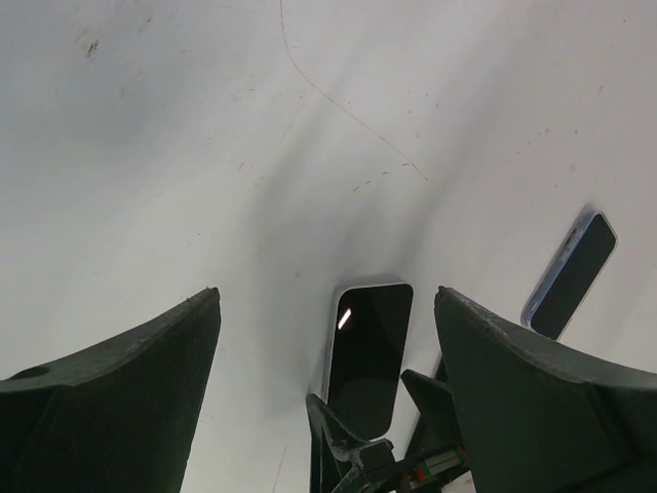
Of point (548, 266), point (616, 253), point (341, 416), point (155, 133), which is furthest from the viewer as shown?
point (616, 253)

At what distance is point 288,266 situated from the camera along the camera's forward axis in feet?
0.900

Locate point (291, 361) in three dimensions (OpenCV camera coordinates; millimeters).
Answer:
(-30, 82, 295)

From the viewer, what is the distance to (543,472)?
0.249 feet

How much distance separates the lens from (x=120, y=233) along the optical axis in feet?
0.716

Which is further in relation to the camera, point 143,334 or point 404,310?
point 404,310

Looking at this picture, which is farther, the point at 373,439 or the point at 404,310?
the point at 373,439

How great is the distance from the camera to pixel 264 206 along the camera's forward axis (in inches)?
10.04

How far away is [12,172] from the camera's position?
0.189 meters

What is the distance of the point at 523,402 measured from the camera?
3.23 inches

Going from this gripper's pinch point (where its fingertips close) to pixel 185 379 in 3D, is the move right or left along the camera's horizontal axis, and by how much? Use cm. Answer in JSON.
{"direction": "left", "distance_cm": 3.9}

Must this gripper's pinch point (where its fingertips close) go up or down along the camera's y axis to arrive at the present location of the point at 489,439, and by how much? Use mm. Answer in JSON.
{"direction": "down", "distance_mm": 30}

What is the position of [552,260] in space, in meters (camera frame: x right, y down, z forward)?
(0.236, 0.011, 0.426)

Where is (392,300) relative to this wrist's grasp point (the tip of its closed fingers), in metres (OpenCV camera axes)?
(0.050, 0.023, 0.172)

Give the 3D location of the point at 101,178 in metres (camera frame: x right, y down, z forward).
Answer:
(-0.120, -0.037, 0.207)

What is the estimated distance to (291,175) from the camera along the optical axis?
258 mm

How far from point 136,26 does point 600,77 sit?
41.1 centimetres

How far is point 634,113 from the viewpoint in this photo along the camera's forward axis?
0.432 metres

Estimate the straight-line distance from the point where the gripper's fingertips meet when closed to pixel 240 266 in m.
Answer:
0.122

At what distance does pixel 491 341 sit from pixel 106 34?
0.714 ft

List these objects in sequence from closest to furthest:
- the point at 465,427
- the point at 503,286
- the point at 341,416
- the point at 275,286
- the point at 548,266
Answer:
the point at 465,427 → the point at 275,286 → the point at 341,416 → the point at 503,286 → the point at 548,266

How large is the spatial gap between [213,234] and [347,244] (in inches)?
3.83

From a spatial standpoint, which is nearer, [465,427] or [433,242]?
[465,427]

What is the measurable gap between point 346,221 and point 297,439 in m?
0.177

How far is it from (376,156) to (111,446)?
0.807ft

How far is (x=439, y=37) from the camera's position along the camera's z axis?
0.287 metres

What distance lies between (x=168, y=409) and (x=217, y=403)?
18.8 cm
